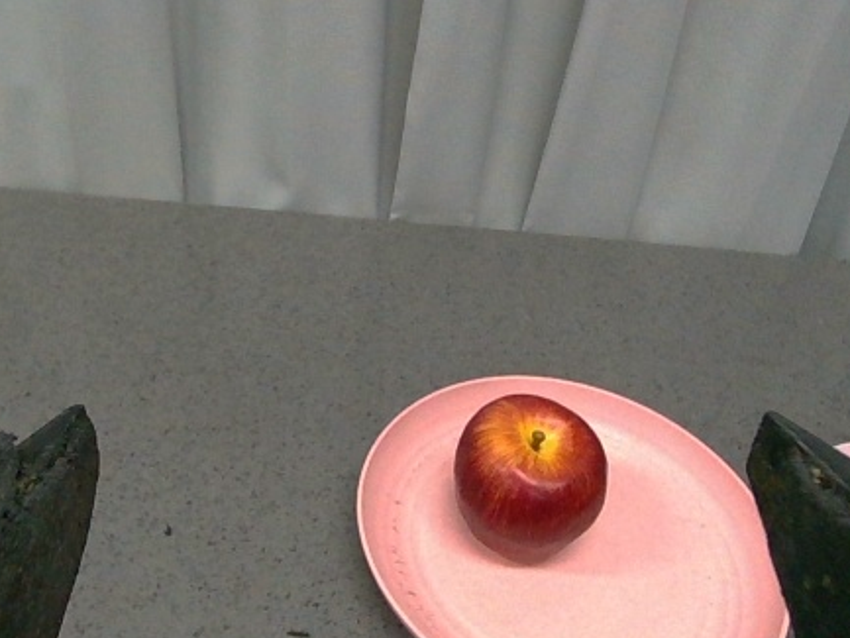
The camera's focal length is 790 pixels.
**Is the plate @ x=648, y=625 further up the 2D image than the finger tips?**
no

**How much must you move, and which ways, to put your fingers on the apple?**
3.3 inches right / 8.0 inches down / 8.7 inches forward

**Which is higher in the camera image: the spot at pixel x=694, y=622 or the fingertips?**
the fingertips

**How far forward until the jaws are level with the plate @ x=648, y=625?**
7.0 inches

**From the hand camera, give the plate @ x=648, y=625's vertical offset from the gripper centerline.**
10.9 inches down

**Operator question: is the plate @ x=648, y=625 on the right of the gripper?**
yes

